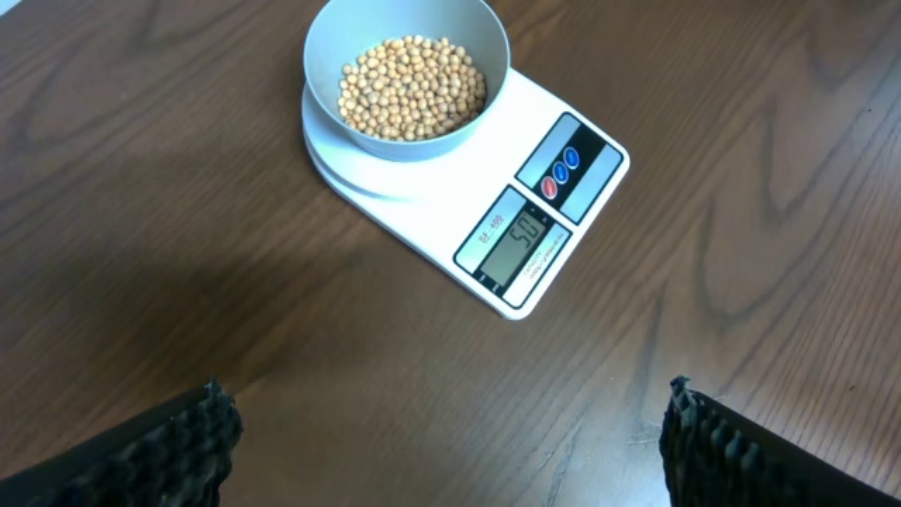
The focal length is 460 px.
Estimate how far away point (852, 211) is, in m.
0.347
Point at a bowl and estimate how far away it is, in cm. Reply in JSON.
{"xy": [355, 23], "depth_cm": 29.2}
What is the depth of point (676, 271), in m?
0.325
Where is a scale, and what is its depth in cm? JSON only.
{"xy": [493, 206], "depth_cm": 30.9}
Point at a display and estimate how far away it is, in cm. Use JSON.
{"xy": [517, 244], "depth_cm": 30.6}
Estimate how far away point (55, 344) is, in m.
0.291
